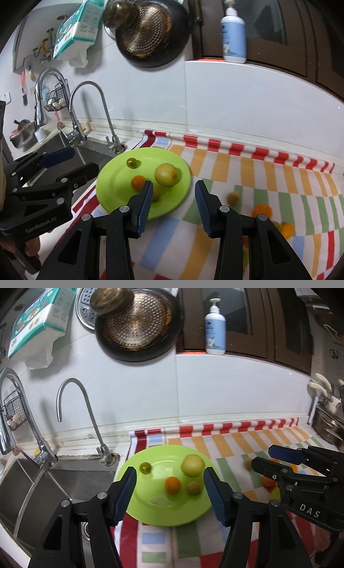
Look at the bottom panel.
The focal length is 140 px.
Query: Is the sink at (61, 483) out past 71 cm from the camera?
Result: No.
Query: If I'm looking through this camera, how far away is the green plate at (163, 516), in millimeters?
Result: It's roughly 194 mm from the lens.
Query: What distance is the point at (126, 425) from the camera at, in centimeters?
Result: Somewhere near 41.4 cm.
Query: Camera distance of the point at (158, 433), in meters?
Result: I'd estimate 0.412 m.
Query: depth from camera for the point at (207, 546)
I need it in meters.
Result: Estimated at 0.150 m.
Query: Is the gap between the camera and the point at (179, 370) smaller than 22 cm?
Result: No.
